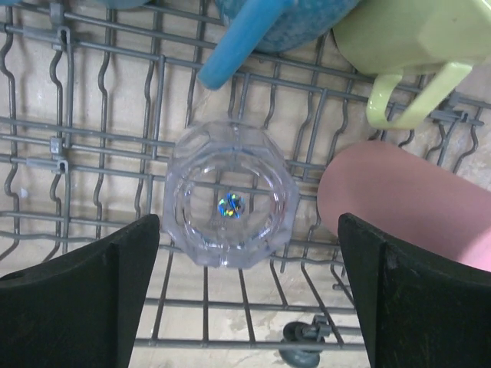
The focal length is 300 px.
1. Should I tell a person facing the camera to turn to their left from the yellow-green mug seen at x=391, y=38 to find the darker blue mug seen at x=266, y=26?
No
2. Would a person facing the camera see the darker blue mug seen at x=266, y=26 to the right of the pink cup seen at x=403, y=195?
Yes
